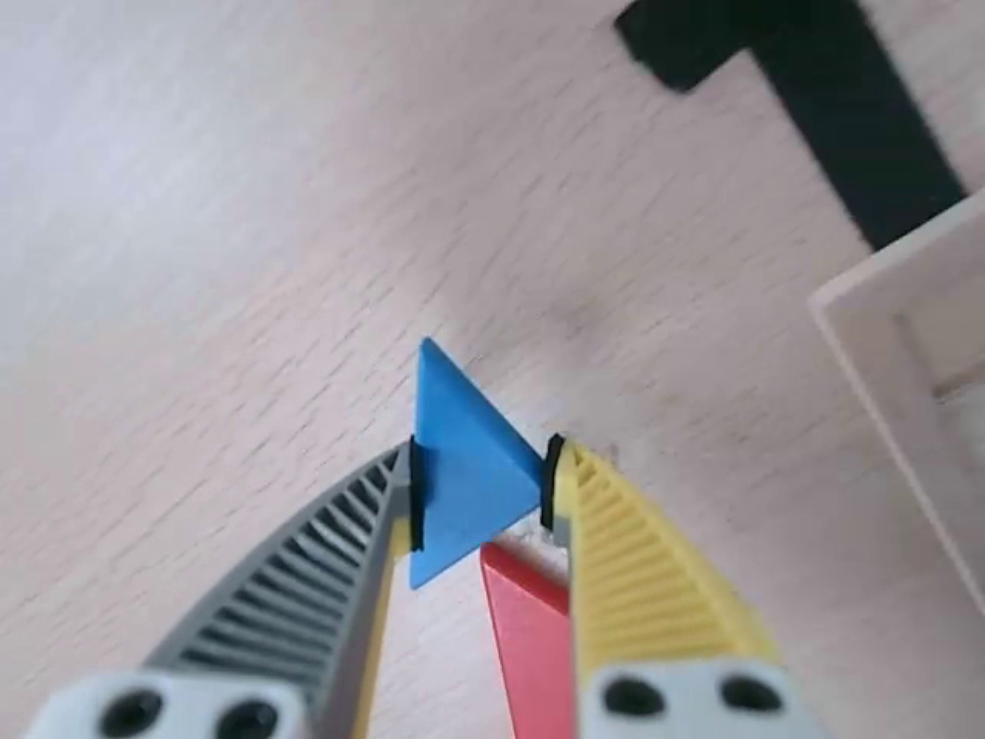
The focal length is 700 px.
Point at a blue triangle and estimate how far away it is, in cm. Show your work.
Position in the image: (462, 447)
Edge pixels: (411, 463), (542, 465)
Apparent span = √((542 − 411)² + (465 − 463)²) = 131 px
Real span ≈ 2.3 cm
Distance from the camera = focal length × real span ÷ apparent span = 700 × 2.3 ÷ 131 = 12.3 cm
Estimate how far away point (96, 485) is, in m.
0.170
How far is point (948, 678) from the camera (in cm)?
16.6
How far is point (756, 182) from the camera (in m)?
0.130
